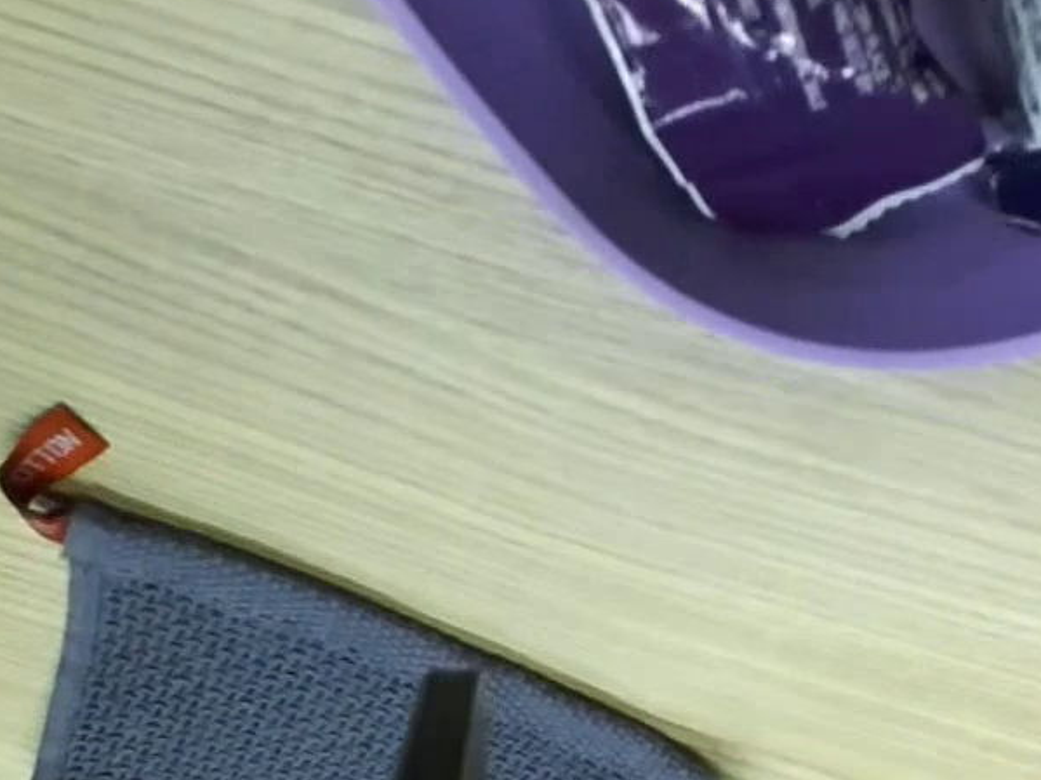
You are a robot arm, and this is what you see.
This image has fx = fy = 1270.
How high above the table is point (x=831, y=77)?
2.2 cm
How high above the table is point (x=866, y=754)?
0.0 cm
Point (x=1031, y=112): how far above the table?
1.6 cm
